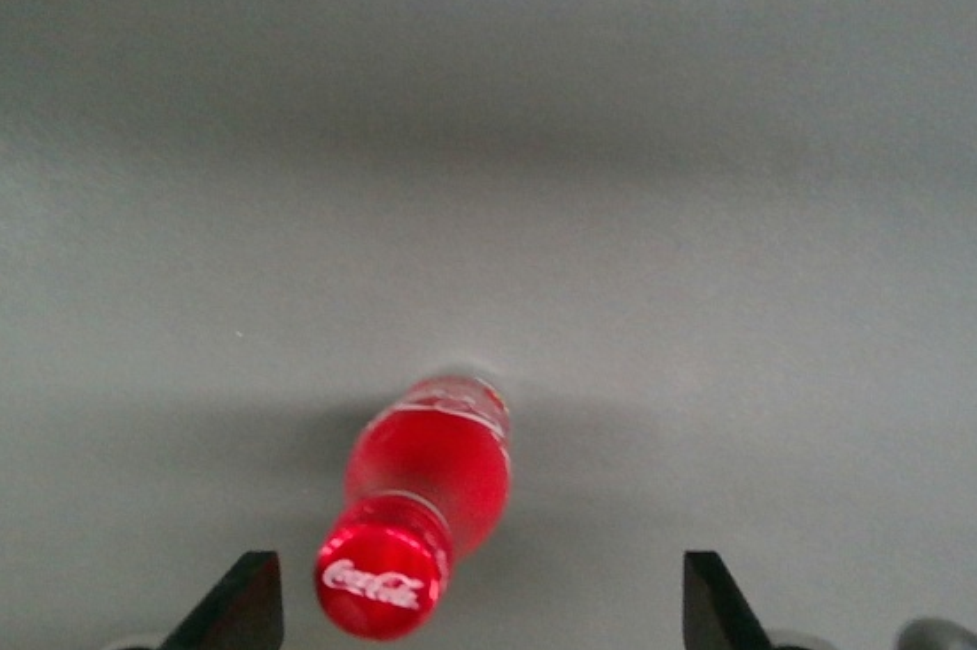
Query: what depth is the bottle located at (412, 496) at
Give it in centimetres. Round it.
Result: 15
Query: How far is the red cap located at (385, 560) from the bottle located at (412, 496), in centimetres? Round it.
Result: 2
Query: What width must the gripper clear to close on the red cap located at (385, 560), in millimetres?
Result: 25
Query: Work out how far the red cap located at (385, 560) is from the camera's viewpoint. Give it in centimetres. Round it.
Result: 13
